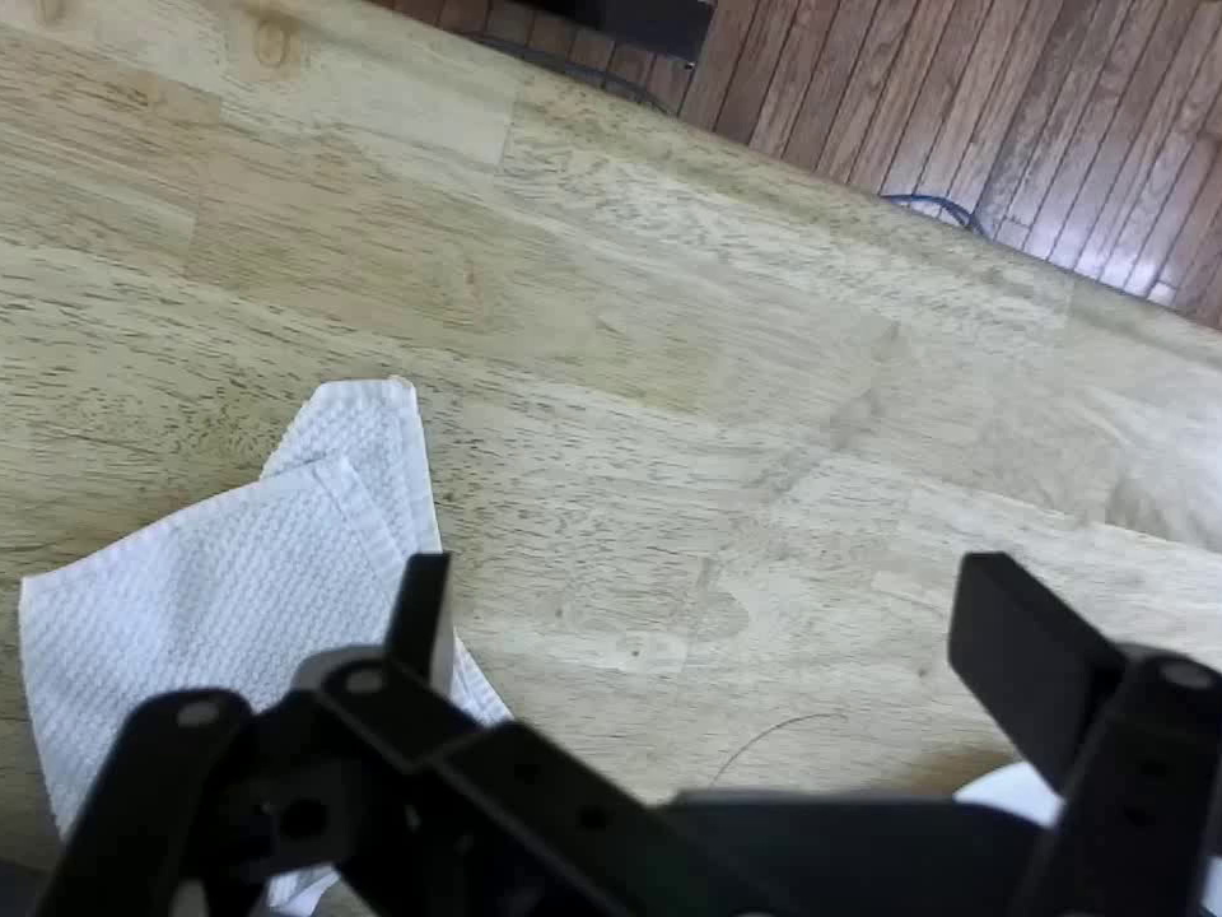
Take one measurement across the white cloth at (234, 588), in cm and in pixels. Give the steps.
True span: about 17.7 cm
Opposite edges: (32, 720), (426, 465)
Span in pixels = sqrt((426 - 32)^2 + (720 - 465)^2) = 469 px
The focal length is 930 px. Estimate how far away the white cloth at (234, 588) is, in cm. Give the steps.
Depth = focal length * true span / span in pixels = 930 * 17.7 / 469 = 35.1 cm
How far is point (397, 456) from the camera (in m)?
0.369
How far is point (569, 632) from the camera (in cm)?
42.7
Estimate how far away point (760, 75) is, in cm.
133.6
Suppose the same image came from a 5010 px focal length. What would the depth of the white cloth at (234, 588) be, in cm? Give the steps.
Depth = focal length * true span / span in pixels = 5010 * 17.7 / 469 = 189.1 cm
